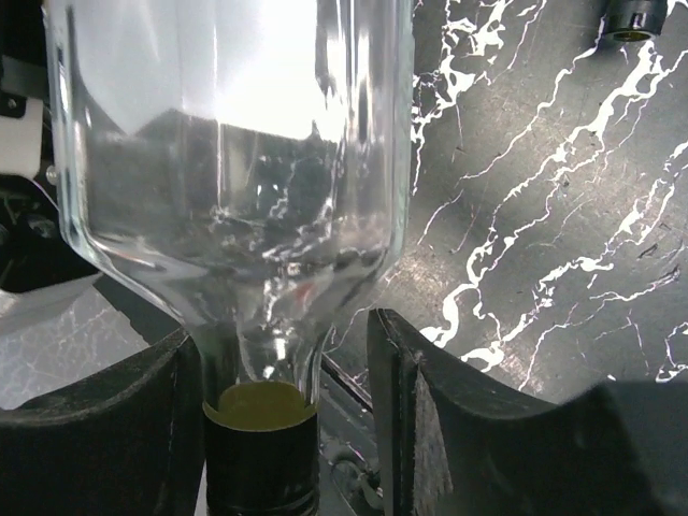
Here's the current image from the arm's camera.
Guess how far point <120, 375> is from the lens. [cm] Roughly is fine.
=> 9
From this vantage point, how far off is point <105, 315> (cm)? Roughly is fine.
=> 48
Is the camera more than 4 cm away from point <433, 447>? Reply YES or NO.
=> YES
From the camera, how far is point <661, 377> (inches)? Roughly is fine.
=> 13
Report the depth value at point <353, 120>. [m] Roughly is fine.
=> 0.08
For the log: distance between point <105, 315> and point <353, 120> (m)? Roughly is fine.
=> 0.48
